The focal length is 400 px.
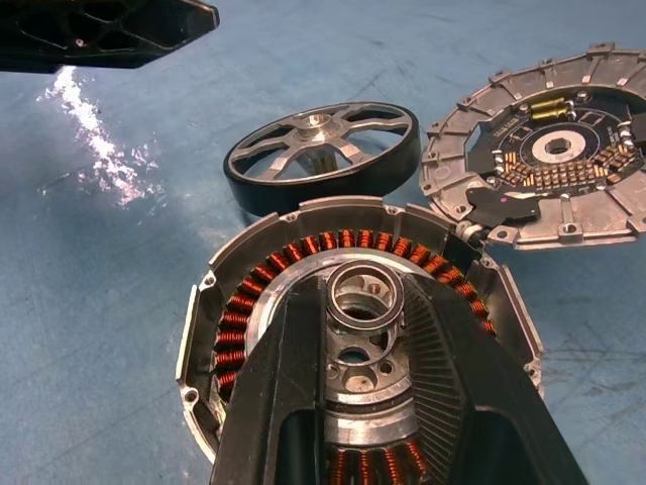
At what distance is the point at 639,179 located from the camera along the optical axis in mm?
110

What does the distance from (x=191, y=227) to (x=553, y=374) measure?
6.08 inches

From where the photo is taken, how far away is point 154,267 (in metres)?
0.17

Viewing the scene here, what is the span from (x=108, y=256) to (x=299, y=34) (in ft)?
0.75

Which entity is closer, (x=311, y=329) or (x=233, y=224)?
(x=311, y=329)

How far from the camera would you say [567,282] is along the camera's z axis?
149 mm

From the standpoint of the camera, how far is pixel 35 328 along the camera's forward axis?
156 mm

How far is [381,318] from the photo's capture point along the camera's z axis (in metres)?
0.10

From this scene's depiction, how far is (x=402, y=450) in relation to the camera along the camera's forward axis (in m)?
0.08

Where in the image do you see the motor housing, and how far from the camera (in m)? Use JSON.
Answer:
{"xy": [353, 355], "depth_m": 0.099}

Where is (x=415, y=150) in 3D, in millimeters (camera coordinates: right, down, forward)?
(39, -36, 154)

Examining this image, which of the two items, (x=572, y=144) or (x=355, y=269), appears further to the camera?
(x=572, y=144)

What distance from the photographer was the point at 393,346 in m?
0.10

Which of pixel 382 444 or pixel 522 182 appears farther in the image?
pixel 522 182

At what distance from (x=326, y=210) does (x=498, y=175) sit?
0.06 m

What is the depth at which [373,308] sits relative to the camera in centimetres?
10.5

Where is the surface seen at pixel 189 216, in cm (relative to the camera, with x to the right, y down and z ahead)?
(-6.0, -1.2, 19.0)

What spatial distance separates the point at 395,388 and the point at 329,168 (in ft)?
0.32
